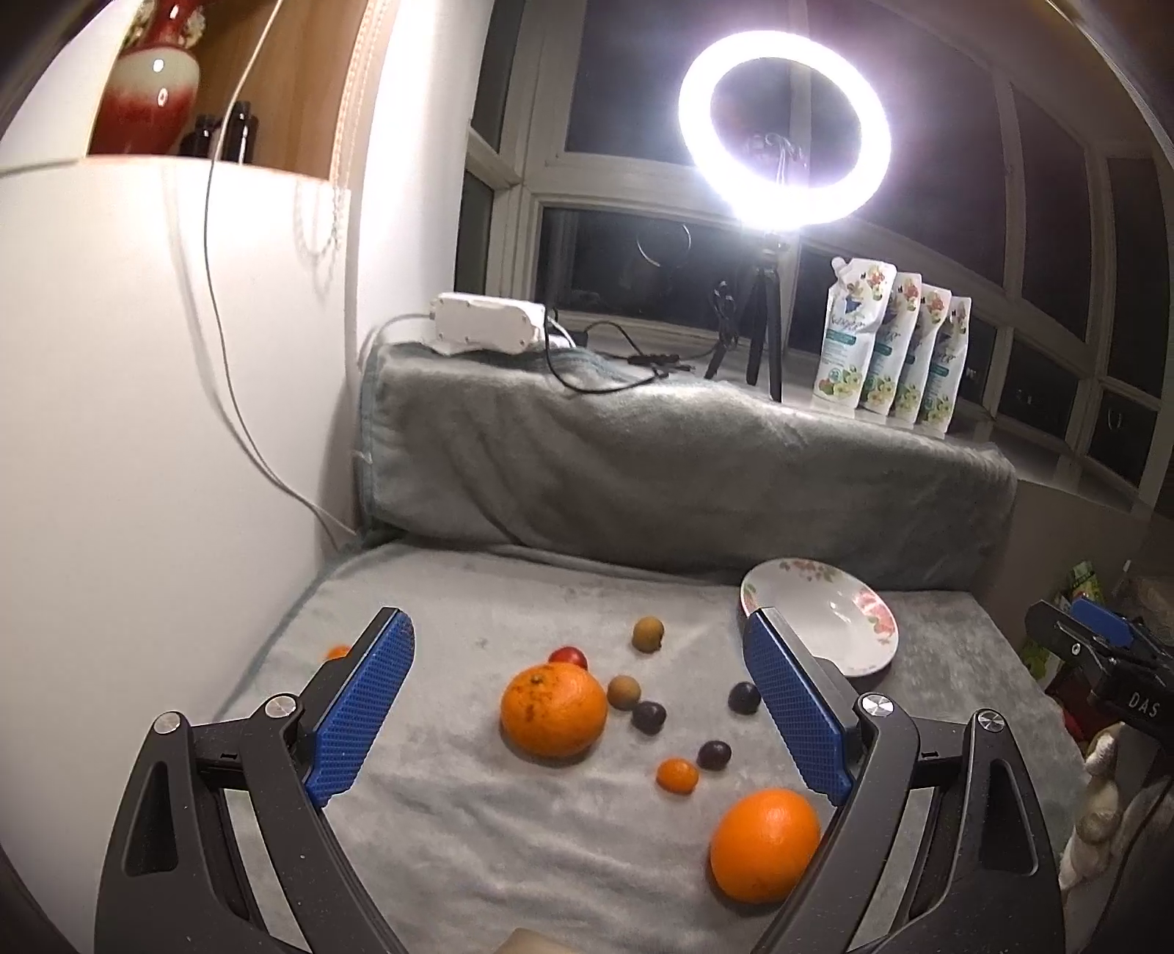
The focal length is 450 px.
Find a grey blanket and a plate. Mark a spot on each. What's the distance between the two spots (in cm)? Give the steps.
Grey blanket: pixel (679, 475), depth ≈ 42.9 cm
Plate: pixel (841, 621), depth ≈ 41.3 cm
Difference across the image ≈ 24.4 cm
Depth difference = 42.9 - 41.3 = 1.6 cm
Total distance = √(difference across the image² + depth difference²) = √(24.4² + 1.6²) = 24.5 cm
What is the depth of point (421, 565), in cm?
45.1
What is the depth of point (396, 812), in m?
0.212
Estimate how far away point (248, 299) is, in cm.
25.7
